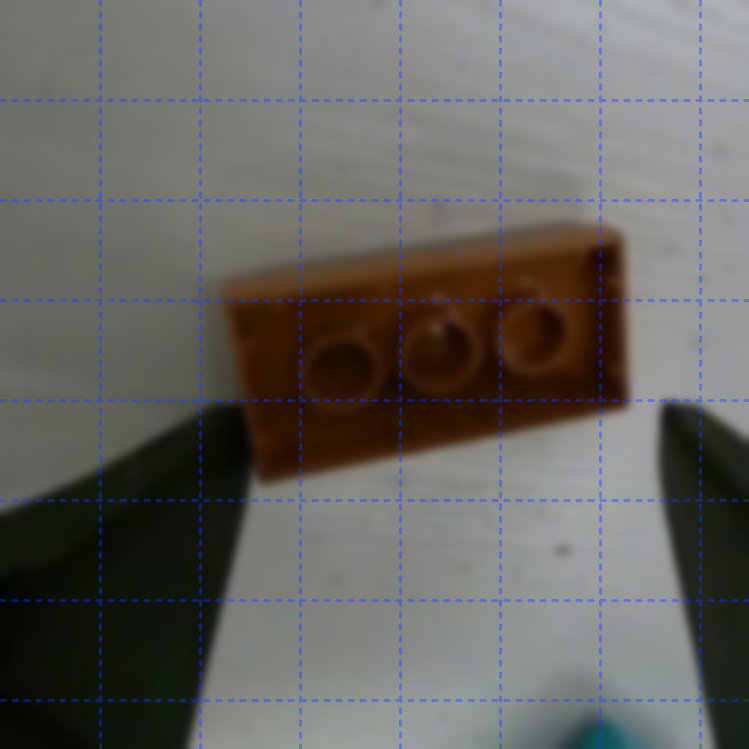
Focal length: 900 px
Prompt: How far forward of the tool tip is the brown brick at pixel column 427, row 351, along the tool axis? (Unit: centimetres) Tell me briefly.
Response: Around 0.8 cm to go.

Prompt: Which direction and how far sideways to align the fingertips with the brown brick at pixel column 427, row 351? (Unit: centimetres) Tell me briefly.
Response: About 0.3 cm to the left.

